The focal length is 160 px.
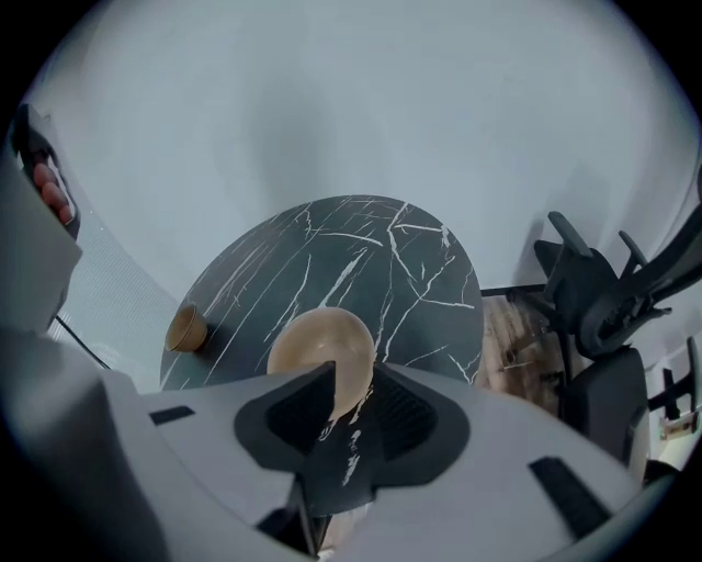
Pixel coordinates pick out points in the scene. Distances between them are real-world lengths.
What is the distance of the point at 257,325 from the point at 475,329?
342 millimetres

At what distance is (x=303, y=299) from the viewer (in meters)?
0.283

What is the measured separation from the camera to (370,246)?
334 mm

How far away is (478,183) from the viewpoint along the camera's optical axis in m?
0.467

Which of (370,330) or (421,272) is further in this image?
(421,272)

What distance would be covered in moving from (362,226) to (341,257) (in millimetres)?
114

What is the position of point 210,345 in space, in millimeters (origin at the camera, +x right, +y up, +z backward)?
(-297, -132, -266)

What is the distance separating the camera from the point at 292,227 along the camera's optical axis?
49.6cm

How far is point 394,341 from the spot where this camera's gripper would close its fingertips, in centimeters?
11.0

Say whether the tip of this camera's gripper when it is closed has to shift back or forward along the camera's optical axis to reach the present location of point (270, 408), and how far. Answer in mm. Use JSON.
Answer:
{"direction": "back", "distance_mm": 57}

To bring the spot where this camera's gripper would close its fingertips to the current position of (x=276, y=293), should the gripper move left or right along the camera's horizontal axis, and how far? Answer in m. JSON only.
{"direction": "left", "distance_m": 0.146}

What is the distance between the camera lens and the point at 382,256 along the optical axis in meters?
0.305

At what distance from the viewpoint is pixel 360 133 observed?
418 mm

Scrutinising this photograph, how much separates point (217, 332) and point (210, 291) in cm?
19.1

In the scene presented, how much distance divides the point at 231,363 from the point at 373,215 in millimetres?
449

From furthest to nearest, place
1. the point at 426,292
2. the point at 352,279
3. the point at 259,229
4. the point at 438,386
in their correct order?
the point at 259,229
the point at 352,279
the point at 426,292
the point at 438,386

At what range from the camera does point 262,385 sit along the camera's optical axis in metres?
0.064

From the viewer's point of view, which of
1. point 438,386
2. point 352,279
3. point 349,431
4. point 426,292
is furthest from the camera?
point 352,279

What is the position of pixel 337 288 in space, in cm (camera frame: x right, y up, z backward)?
(-2.8, -1.2, -28.1)

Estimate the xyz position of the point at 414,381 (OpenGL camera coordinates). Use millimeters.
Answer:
(30, -51, -74)

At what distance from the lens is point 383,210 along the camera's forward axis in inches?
16.73

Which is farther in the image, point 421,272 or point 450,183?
point 450,183

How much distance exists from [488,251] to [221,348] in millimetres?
1029

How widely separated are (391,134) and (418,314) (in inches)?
21.35

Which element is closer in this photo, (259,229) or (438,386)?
(438,386)

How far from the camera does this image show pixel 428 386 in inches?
2.60

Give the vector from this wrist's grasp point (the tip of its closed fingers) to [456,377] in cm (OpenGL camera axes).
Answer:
(12.0, -5.2, -4.3)
